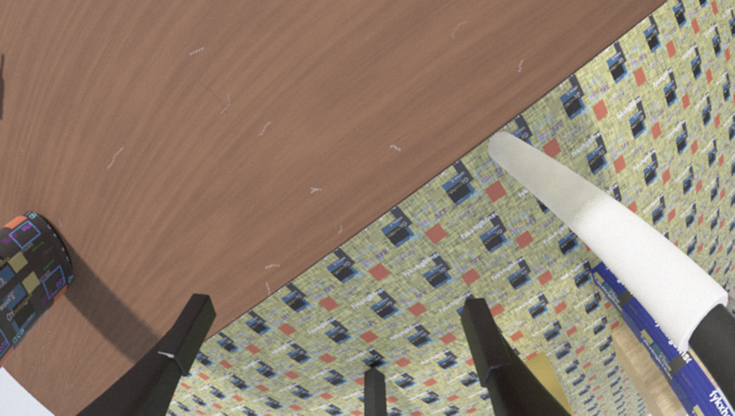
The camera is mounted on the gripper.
- side shift to align with the can seen at column 29, row 276: 218 mm to the left
- gripper-frame in-plane gripper move to the point at column 465, row 93: 54 mm to the right, 58 mm up
- TCP lateral offset to the point at column 150, row 204: 114 mm to the left
